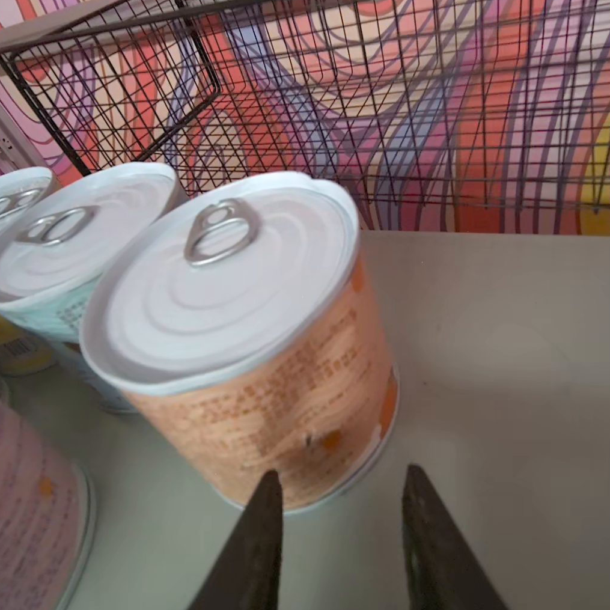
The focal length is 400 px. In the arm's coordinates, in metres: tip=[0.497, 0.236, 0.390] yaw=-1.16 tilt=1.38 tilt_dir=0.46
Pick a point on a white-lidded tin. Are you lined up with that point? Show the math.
White-lidded tin: pixel (232, 329)
Going straight down, the gripper lands at: (353, 533)
Offset right in the picture ≈ -0.013 m
Offset up in the picture ≈ 0.019 m
Picture right, in the arm's axes = (cos(yaw), sin(yaw)) = (cos(-1.16), sin(-1.16)) = (0.399, -0.917)
Picture up, in the arm's axes = (-sin(yaw), cos(yaw)) = (0.917, 0.399)
Move = offset right × picture right + offset up × picture up = -0.013 × (0.399, -0.917) + 0.019 × (0.917, 0.399) = (0.012, 0.020) m
Goal = tip + move = (0.497, 0.236) + (0.012, 0.020) = (0.509, 0.256) m
Length of the move = √(0.012² + 0.020²) = 0.023 m
Lined up (within 0.02 m)? 0.023 ≥ 0.02, so no
